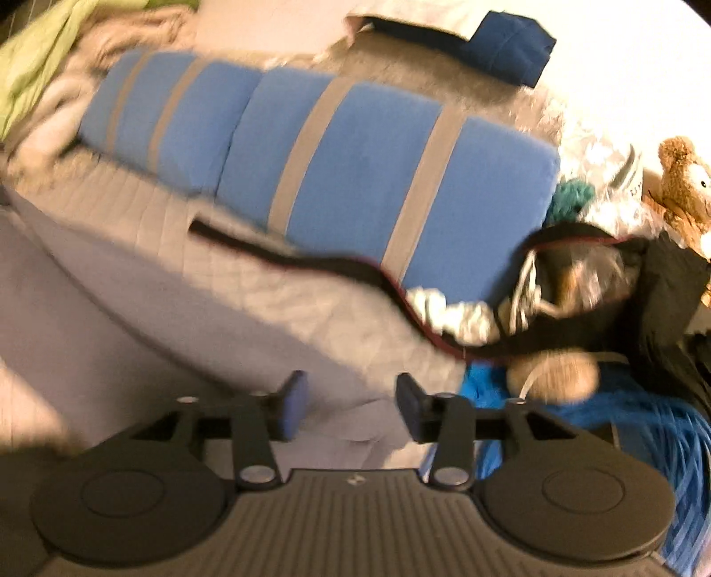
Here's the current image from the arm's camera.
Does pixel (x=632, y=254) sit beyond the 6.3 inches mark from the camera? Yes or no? yes
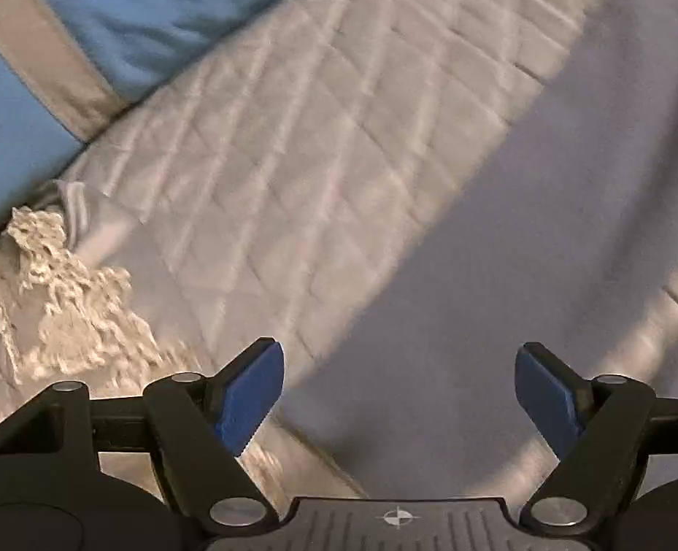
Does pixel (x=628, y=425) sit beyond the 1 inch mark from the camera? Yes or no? yes
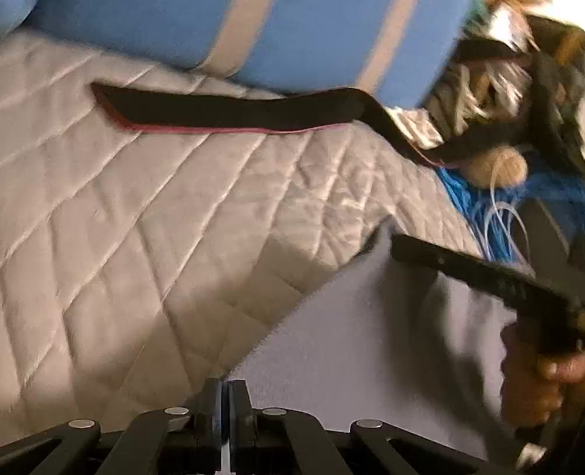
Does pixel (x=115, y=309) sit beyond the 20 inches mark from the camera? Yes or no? no
